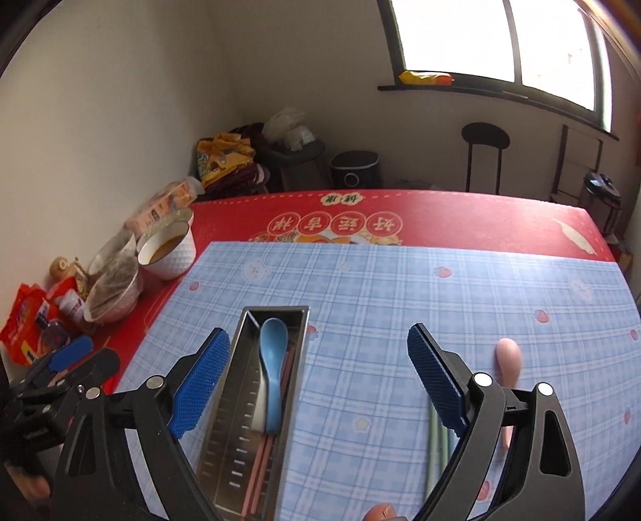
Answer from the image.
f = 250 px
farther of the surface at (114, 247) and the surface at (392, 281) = the surface at (114, 247)
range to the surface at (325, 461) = 0.203 metres
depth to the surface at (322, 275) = 0.404 metres
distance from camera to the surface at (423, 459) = 0.178 metres
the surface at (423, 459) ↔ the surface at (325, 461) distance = 0.104 metres
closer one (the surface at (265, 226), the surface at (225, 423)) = the surface at (225, 423)
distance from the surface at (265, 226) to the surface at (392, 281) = 0.320 metres
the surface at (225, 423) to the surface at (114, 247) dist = 0.646 metres
